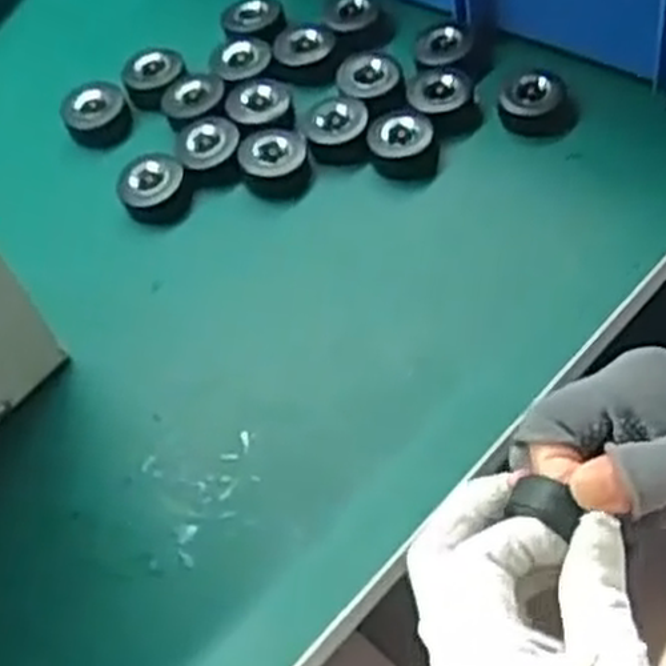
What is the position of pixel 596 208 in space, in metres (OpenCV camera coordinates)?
(0.139, -0.066, 0.545)

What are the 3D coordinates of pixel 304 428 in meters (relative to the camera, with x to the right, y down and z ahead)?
(-0.013, 0.046, 0.499)

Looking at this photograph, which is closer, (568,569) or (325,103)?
(568,569)

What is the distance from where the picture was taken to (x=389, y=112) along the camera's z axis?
582 millimetres

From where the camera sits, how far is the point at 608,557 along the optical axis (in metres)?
0.364

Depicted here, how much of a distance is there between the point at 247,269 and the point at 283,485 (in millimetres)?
132

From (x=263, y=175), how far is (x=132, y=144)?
87 mm

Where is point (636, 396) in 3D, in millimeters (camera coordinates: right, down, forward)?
(119, 25, 401)

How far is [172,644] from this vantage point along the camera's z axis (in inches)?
17.48

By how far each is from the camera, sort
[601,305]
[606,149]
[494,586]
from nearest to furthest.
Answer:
[494,586]
[601,305]
[606,149]

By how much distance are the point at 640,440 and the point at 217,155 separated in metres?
0.297

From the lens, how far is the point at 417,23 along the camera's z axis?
0.633m

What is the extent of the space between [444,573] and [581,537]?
0.175ft

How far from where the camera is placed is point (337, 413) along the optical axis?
50.2 centimetres

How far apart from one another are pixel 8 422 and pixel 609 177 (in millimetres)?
333

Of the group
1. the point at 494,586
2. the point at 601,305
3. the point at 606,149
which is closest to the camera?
the point at 494,586

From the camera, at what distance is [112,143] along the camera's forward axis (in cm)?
61.4

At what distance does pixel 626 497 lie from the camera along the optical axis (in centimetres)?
37.6

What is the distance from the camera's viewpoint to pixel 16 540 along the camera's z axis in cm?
47.9

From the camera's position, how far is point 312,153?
0.575 meters

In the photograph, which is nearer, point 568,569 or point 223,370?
point 568,569

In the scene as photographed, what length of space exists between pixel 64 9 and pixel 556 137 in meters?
0.340

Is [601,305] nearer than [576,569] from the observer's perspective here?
No
